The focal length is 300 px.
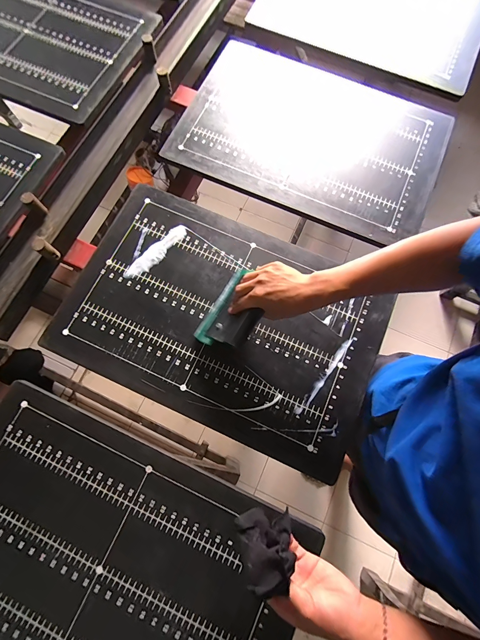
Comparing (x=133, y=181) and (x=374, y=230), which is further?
(x=133, y=181)

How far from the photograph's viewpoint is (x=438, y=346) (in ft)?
4.977

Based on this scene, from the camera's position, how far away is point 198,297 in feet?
1.955

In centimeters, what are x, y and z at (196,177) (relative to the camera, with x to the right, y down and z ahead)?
(-10.2, -33.6, 70.3)

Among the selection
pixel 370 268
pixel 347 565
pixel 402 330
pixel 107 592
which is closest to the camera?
pixel 370 268

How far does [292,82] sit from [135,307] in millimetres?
790

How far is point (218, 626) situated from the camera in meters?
0.459

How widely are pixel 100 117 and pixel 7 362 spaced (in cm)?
119.4

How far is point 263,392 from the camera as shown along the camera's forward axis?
1.806 feet

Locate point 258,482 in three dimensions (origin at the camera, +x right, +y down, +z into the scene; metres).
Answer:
(0.081, 0.728, 1.335)

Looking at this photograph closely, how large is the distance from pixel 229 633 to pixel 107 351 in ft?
1.623

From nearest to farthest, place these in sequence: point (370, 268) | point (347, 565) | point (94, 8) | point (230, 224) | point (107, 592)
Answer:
point (370, 268)
point (107, 592)
point (230, 224)
point (94, 8)
point (347, 565)

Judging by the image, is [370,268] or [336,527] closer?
[370,268]

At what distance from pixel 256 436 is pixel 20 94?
959 mm

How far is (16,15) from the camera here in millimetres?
816

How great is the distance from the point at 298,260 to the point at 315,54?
2.050 ft

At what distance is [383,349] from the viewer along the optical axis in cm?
155.0

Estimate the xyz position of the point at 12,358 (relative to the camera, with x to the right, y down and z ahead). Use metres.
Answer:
(-1.058, 0.180, 1.391)

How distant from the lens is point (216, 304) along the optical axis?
58.4 cm

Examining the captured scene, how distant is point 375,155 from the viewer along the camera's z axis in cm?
69.8

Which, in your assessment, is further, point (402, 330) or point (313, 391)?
point (402, 330)

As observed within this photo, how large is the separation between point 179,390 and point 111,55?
2.879ft

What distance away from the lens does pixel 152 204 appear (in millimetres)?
648
